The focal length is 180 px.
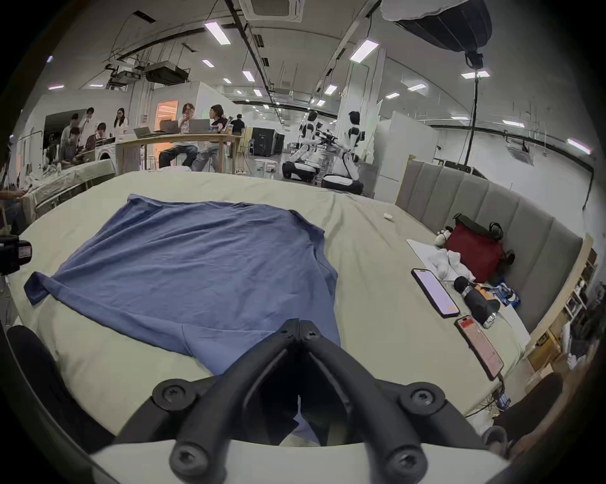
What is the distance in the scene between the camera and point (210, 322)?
194 millimetres

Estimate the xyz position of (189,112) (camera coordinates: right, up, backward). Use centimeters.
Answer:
(-172.2, 196.2, -188.8)

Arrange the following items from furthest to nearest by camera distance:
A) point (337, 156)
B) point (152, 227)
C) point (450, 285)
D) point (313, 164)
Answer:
point (313, 164) → point (337, 156) → point (450, 285) → point (152, 227)

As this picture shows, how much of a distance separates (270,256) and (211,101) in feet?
27.783

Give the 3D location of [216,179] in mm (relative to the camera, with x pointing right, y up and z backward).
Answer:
(-453, 326, -828)

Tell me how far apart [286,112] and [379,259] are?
8946mm

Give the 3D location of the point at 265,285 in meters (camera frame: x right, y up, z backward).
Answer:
(-0.060, -0.068, -0.278)

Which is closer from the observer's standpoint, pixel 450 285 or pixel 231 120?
pixel 450 285

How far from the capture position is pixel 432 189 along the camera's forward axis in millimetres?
775

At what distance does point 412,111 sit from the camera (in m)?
6.185

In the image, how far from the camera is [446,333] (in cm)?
24.0

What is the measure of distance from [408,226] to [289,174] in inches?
125.37

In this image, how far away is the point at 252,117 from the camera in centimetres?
695.2

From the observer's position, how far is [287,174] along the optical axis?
3522 millimetres

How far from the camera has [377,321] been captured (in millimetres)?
257

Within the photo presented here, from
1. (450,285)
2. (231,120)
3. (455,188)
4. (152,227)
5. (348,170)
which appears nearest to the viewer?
(152,227)

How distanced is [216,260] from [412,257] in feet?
1.706

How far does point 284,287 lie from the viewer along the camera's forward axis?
27.8 centimetres

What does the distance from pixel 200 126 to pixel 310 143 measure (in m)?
2.177

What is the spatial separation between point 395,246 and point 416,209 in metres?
0.563

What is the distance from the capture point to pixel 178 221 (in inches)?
15.02

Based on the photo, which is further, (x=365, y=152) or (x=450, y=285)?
(x=365, y=152)

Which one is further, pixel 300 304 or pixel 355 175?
pixel 355 175
